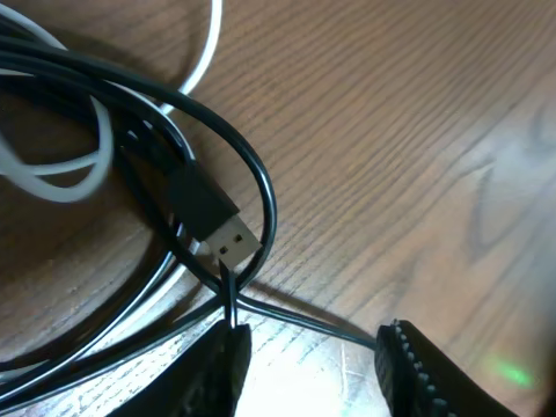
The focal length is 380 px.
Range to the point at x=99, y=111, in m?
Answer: Around 0.119 metres
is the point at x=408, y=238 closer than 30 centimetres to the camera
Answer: Yes
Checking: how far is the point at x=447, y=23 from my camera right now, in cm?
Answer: Around 20.1 centimetres
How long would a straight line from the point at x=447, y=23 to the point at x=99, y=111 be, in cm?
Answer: Around 18.5 centimetres
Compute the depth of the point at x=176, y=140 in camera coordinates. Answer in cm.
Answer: Around 12.0 centimetres
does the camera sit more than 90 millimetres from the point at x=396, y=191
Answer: Yes
